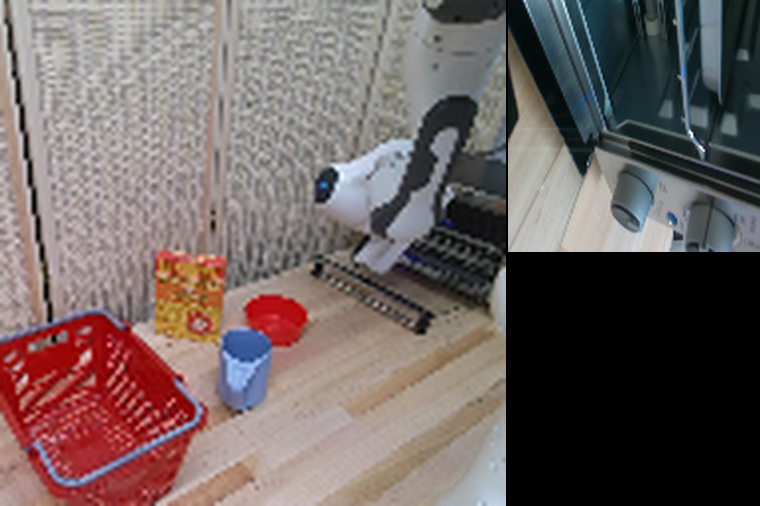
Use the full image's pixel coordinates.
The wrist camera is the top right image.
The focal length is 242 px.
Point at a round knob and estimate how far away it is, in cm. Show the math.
Pixel: (630, 197)
Endpoints: (614, 196), (648, 208)
Span in pixels = sqrt((648 - 614)^2 + (208 - 196)^2) = 36 px
Actual span: about 2.7 cm
Depth = focal length * actual span / span in pixels = 242 * 2.7 / 36 = 18.2 cm
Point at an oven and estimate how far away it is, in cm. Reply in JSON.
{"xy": [656, 70], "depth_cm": 20.9}
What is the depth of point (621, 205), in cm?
18.8
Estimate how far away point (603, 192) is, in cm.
26.5
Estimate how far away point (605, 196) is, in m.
0.270
